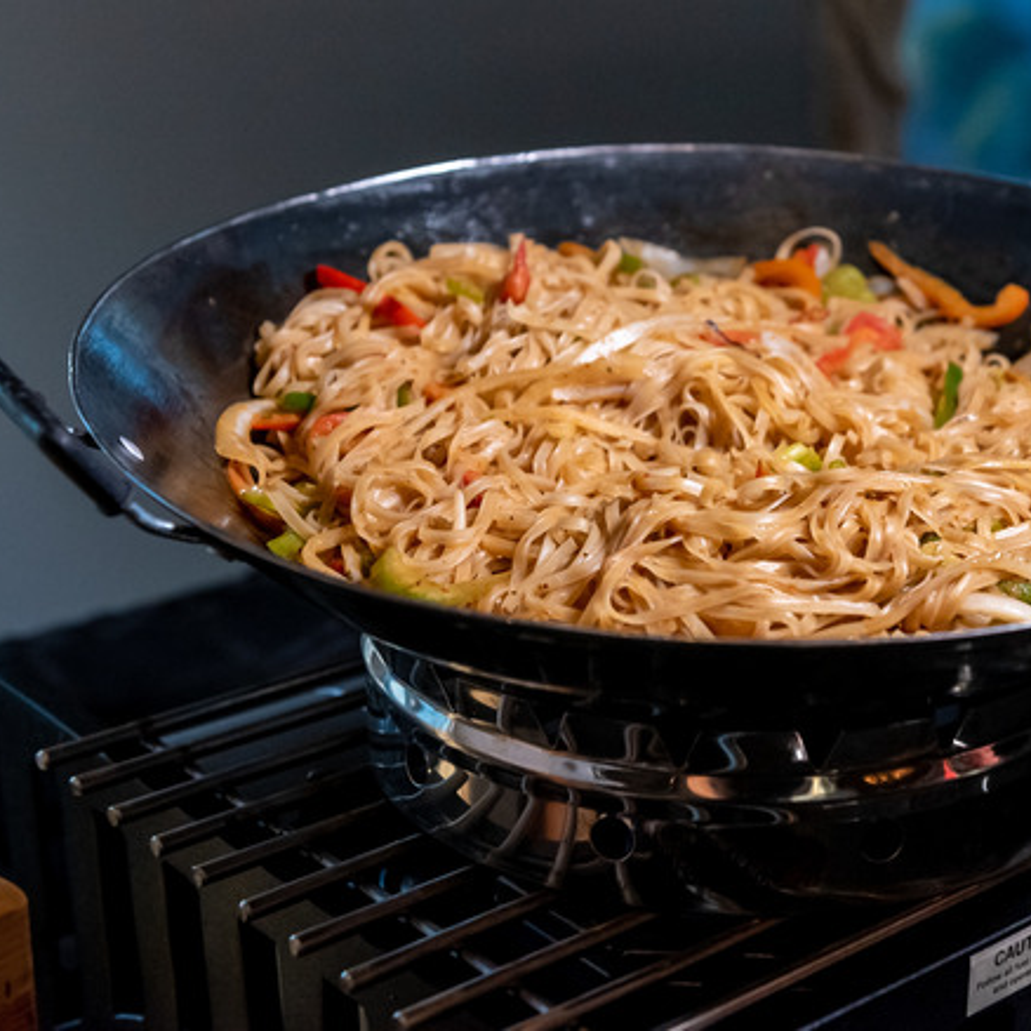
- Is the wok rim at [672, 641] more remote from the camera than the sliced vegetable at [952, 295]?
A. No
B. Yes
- A. No
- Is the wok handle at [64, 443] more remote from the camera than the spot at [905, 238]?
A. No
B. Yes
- A. No
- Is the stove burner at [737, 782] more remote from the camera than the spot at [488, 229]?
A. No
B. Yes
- A. No
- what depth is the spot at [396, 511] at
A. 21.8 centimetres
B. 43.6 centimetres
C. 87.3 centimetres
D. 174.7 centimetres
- C. 87.3 centimetres
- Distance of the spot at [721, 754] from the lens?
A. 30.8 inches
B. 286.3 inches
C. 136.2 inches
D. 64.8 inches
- A. 30.8 inches
